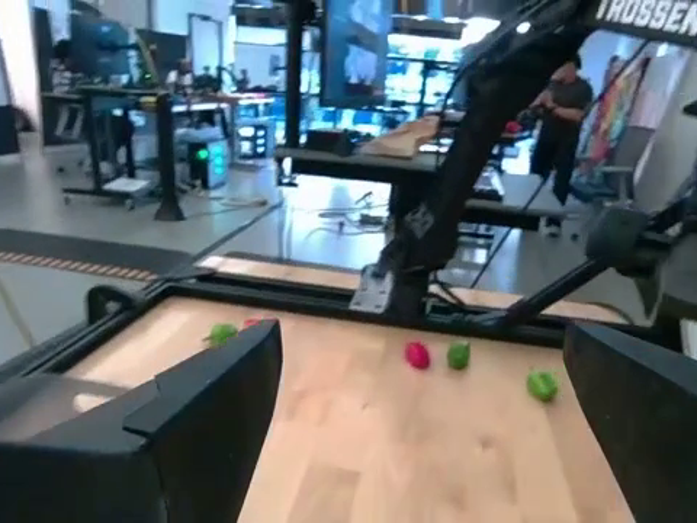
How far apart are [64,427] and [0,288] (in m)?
3.007

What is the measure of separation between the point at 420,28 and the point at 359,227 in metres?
1.725

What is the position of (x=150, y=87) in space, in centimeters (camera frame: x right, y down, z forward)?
(-174.9, -153.8, 429.9)

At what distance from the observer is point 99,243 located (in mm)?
3301

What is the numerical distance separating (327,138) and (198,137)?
3.806 metres

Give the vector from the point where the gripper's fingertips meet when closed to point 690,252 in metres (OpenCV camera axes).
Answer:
(0.235, -0.027, 0.221)

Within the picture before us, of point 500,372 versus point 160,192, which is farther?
point 160,192

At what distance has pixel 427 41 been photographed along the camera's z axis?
12.791ft

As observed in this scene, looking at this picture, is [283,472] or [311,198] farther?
[311,198]

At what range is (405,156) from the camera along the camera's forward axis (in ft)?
4.025

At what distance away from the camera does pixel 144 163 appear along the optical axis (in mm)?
4530

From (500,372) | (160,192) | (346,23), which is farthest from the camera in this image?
(160,192)

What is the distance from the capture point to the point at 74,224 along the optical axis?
3670mm

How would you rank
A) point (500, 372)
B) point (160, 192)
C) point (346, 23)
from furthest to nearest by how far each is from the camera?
point (160, 192) > point (346, 23) > point (500, 372)

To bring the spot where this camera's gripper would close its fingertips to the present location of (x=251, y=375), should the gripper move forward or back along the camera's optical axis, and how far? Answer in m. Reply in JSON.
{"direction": "back", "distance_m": 0.017}

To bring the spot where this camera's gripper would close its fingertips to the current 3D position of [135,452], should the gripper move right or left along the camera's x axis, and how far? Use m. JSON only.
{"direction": "left", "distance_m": 0.044}

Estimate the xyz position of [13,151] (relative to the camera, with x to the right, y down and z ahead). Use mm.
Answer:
(-3411, -1120, 5034)

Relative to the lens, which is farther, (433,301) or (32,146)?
(32,146)

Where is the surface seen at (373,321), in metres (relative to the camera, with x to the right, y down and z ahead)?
(0.038, 0.088, 0.684)

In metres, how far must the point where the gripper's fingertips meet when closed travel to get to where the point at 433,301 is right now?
0.598

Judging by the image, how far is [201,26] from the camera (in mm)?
4786

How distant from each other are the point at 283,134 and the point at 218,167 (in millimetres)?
3773

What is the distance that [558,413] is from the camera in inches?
19.90

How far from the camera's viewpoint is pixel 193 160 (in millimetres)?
4723

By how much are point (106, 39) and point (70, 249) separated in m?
1.999

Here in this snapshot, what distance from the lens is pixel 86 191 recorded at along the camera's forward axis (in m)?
4.248

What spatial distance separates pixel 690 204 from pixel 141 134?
4.816m
